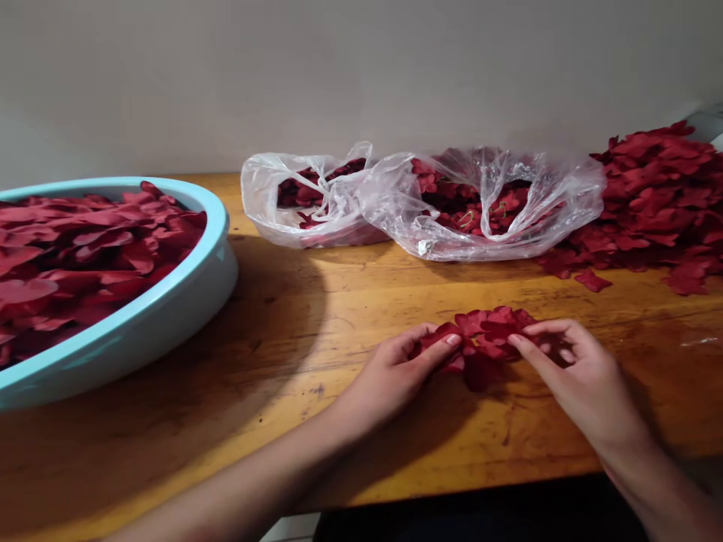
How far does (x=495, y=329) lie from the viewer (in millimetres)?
202

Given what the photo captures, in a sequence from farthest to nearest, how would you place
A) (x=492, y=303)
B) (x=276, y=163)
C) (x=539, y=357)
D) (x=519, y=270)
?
(x=276, y=163) → (x=519, y=270) → (x=492, y=303) → (x=539, y=357)

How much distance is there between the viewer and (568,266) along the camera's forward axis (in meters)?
0.276

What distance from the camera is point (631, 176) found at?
0.244m

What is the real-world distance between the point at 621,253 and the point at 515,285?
6.57 inches

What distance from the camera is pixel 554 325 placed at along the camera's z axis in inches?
6.76

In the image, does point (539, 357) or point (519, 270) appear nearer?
point (539, 357)

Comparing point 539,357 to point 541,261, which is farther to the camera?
point 541,261

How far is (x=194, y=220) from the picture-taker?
0.304 metres

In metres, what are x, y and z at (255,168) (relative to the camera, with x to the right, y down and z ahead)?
(-0.140, -0.188, 0.376)

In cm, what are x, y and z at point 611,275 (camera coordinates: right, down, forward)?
(34.0, 0.8, 25.7)

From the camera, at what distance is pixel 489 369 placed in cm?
21.1

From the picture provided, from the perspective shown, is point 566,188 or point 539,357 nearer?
point 539,357

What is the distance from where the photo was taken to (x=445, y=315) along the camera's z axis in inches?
10.50

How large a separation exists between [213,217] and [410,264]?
0.759 ft

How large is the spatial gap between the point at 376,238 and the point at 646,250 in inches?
15.69

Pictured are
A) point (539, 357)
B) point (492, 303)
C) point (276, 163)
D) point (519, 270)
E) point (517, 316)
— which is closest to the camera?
point (539, 357)

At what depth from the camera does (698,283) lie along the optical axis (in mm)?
223

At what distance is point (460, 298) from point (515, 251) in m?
0.104

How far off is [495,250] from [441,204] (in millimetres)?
176

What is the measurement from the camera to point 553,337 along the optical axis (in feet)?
0.593

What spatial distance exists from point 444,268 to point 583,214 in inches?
7.73

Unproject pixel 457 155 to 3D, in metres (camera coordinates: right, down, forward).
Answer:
(0.145, -0.232, 0.340)
